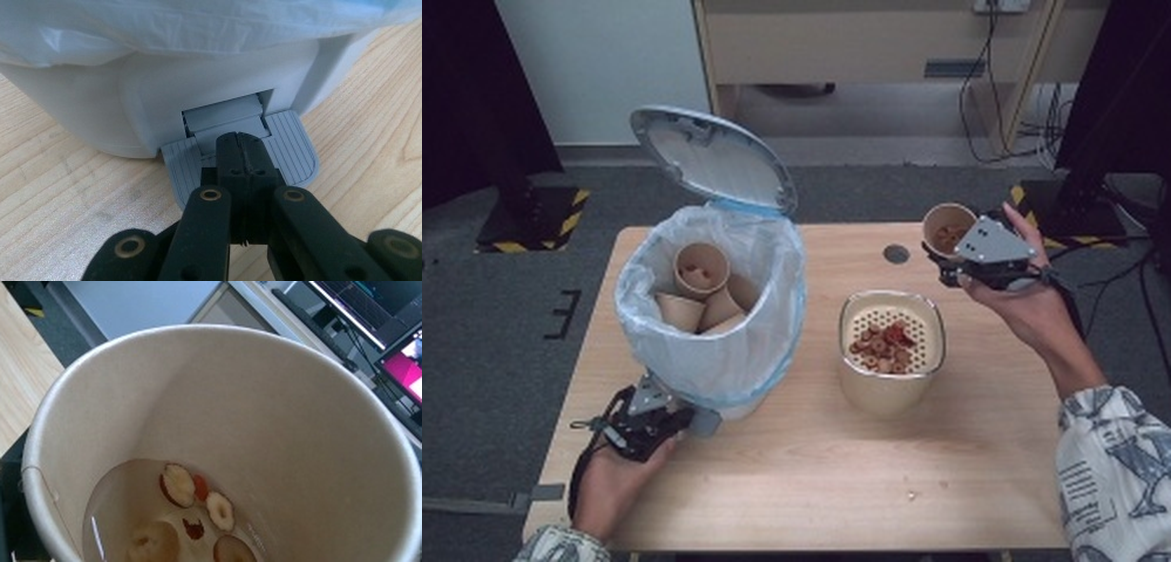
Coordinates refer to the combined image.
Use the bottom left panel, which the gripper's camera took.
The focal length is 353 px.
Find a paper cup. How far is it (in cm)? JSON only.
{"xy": [232, 468], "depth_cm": 12.6}
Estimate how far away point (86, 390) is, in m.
0.087
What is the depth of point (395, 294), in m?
1.483
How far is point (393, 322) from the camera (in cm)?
149.4
